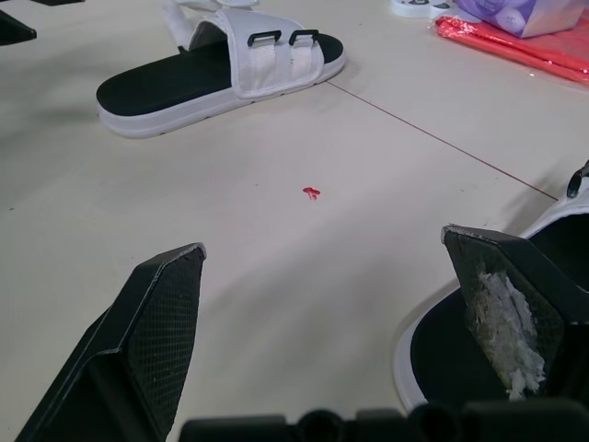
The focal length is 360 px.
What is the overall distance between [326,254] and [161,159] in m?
0.160

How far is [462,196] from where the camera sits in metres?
0.268

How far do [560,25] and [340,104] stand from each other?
1.015 feet

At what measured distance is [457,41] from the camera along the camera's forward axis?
1.488ft

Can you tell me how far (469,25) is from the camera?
0.434m

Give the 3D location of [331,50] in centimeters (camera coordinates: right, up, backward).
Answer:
(3.7, 18.3, -37.5)

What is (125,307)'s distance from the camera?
0.065 metres

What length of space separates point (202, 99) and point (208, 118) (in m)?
0.019

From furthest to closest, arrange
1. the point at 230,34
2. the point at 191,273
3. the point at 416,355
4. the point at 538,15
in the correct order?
1. the point at 538,15
2. the point at 230,34
3. the point at 416,355
4. the point at 191,273

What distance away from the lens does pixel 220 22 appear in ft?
1.053

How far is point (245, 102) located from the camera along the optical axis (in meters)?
0.340

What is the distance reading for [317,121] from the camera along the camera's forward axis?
1.077 feet

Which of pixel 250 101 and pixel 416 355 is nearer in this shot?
pixel 416 355

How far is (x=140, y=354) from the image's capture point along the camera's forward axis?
0.204 ft

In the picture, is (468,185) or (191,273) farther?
(468,185)

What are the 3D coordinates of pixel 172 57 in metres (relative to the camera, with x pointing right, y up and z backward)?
(-0.122, 0.162, -0.347)

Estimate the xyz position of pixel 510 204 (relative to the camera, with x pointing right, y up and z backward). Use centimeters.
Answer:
(15.7, 1.4, -26.2)

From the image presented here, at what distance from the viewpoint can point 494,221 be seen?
252 mm

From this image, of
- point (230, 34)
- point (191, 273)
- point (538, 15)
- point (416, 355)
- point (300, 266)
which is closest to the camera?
point (191, 273)

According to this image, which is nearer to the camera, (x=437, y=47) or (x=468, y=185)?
(x=468, y=185)

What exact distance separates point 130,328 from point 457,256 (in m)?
0.078

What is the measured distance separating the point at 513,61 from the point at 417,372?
421mm

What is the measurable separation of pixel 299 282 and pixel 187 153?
0.156 metres
